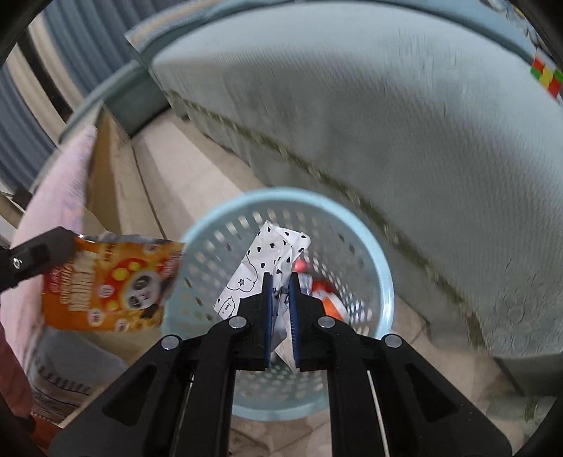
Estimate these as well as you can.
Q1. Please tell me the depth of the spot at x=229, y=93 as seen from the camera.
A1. 36.5 cm

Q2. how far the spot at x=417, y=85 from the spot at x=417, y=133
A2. 4.4 cm

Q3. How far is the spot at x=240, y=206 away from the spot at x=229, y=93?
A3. 25.5 cm

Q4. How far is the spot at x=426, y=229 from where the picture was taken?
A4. 22.0 cm

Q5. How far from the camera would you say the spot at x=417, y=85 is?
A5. 12.3 cm

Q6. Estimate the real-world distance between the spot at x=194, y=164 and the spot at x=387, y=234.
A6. 73.5 cm

